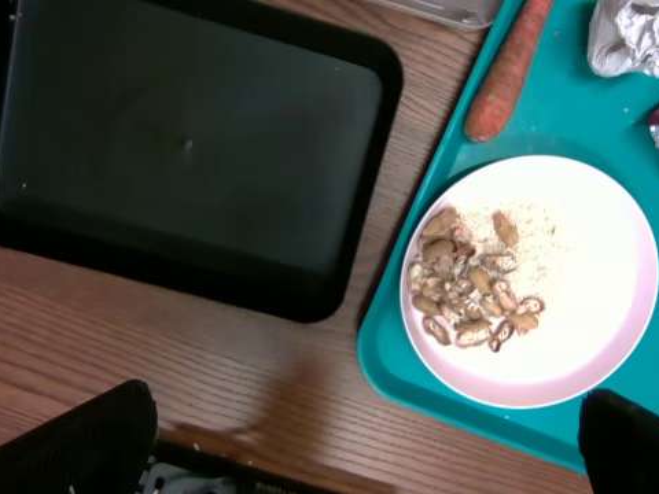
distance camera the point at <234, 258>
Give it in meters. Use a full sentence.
The point at <234, 258> sits 0.331 metres from the camera.
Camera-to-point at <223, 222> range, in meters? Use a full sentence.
The estimated depth of the point at <223, 222> from the camera is 0.327 metres.
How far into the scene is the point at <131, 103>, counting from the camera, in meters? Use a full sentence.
From where the picture was taken, the point at <131, 103> is about 0.315 metres away.
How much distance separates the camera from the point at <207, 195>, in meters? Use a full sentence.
The picture puts the point at <207, 195> at a depth of 0.324 metres.
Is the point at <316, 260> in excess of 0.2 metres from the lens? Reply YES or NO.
YES
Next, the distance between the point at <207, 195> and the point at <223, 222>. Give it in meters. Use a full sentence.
The point at <207, 195> and the point at <223, 222> sit about 0.022 metres from each other.
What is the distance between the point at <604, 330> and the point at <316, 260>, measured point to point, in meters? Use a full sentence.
Taking depth into account, the point at <604, 330> and the point at <316, 260> are 0.225 metres apart.
